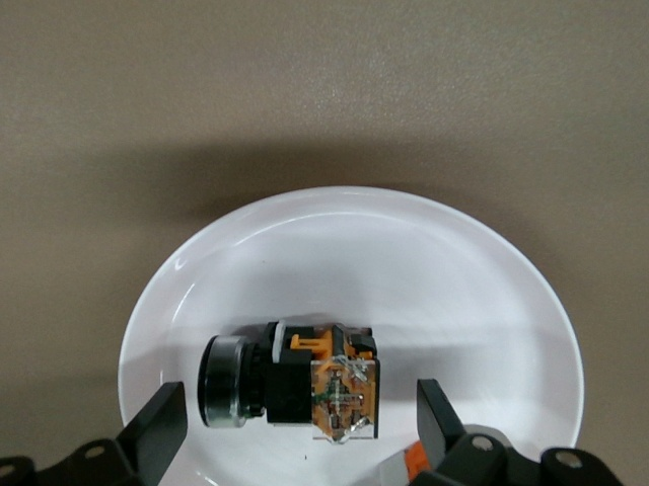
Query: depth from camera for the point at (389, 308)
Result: Roughly 162 millimeters from the viewpoint.
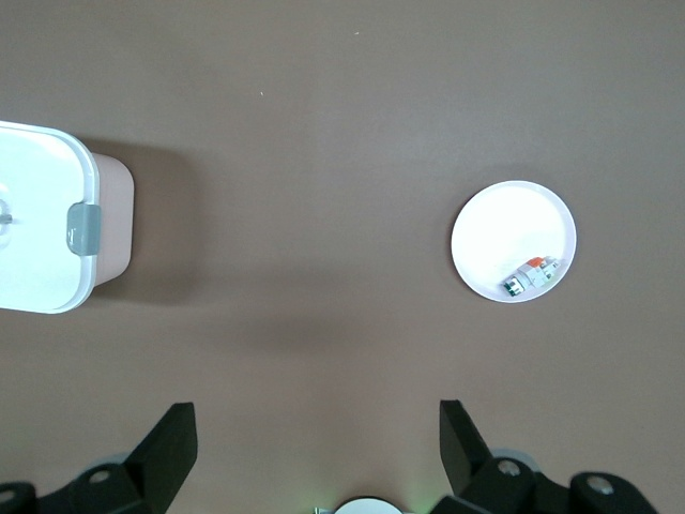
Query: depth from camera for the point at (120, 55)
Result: Roughly 636 millimeters from the viewpoint.
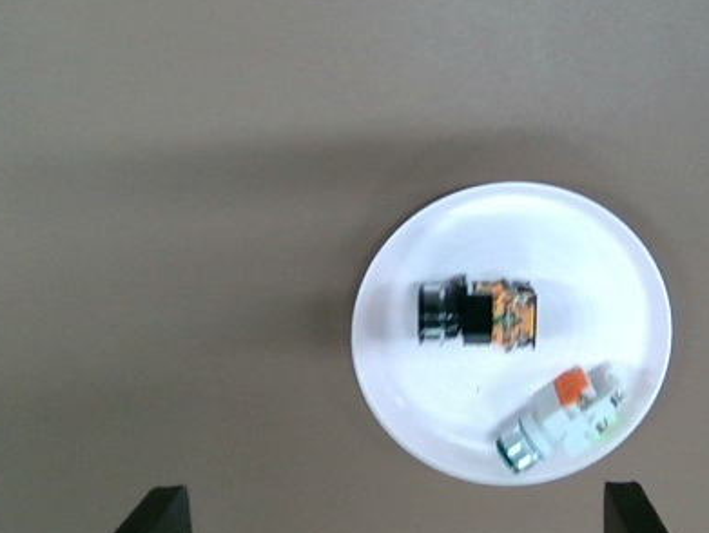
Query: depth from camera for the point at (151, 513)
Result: Roughly 141 millimeters from the viewpoint.
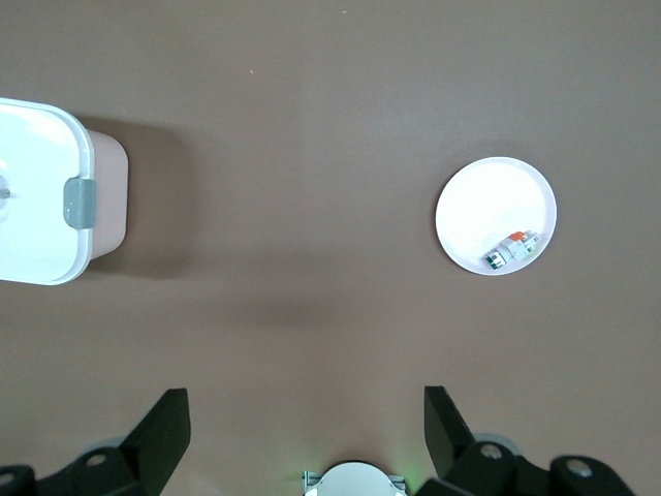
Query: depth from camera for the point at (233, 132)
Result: Roughly 641 millimeters from the viewpoint.
